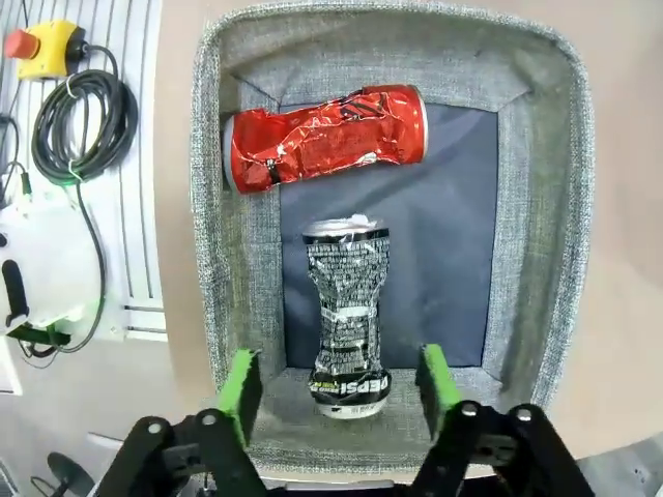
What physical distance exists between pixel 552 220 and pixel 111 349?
143.0 centimetres

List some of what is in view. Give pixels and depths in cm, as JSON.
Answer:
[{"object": "red can", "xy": [326, 138], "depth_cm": 21.5}, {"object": "black can", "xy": [347, 312], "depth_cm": 23.0}, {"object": "basket", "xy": [233, 207], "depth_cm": 24.6}]

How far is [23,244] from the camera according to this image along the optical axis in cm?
29.8

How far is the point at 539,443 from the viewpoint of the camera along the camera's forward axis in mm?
79

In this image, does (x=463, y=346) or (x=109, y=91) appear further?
(x=109, y=91)

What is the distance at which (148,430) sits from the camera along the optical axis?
0.09 meters

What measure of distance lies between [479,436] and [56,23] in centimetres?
56.5

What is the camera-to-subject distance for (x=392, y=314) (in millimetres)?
281

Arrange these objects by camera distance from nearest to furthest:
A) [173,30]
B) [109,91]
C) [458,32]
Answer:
[458,32], [173,30], [109,91]

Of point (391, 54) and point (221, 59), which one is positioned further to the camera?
point (391, 54)

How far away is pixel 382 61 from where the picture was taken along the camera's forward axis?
0.23 meters

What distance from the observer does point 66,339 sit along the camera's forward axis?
1.416 ft

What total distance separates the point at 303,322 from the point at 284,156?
130 mm

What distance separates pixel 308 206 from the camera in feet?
0.87

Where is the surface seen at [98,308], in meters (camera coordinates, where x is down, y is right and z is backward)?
(0.070, -0.307, -0.424)

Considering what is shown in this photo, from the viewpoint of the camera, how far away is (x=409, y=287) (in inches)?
10.85

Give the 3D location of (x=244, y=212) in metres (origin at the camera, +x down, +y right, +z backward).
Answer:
(-0.031, -0.063, -0.265)
